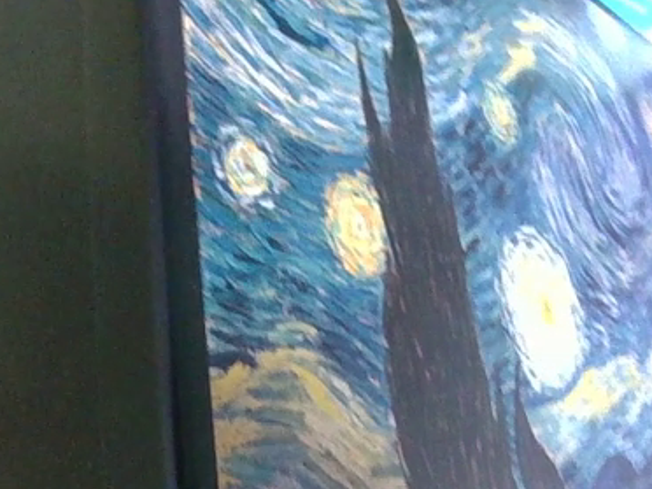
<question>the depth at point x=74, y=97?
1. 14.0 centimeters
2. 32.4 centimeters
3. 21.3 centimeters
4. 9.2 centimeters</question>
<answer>4. 9.2 centimeters</answer>
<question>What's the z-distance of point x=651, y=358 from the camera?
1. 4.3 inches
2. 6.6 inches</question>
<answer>2. 6.6 inches</answer>
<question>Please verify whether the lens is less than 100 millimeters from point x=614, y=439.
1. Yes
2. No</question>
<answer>2. No</answer>
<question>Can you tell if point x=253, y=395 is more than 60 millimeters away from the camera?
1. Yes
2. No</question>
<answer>1. Yes</answer>
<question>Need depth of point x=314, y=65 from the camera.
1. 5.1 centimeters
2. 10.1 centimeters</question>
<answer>2. 10.1 centimeters</answer>
